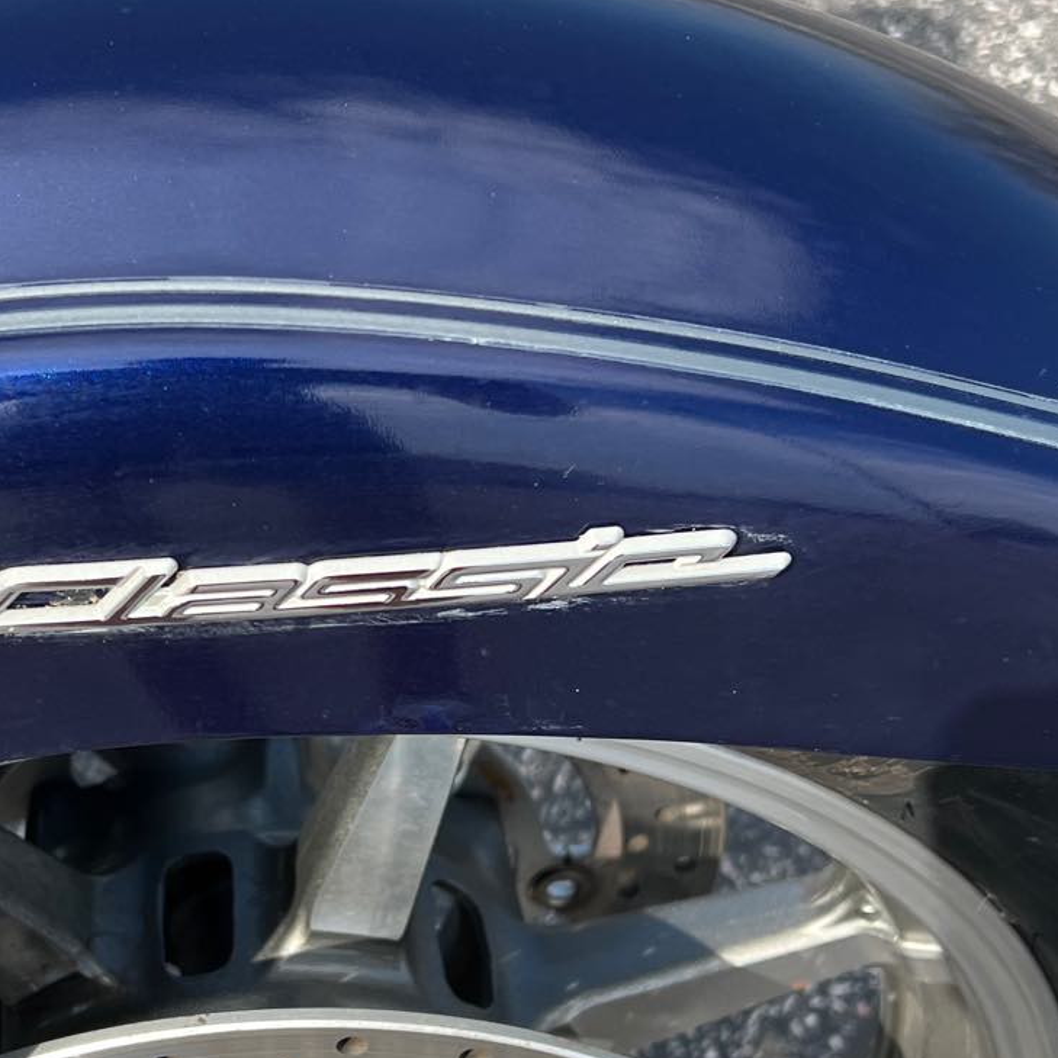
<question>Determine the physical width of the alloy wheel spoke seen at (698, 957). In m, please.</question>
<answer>0.04 m.</answer>
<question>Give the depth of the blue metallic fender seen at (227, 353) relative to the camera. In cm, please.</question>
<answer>85 cm.</answer>
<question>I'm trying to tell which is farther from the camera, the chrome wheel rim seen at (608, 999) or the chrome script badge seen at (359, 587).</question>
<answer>The chrome wheel rim.</answer>
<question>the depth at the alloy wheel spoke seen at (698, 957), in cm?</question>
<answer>116 cm.</answer>
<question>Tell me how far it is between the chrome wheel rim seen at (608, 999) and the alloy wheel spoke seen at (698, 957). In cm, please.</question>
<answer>3 cm.</answer>
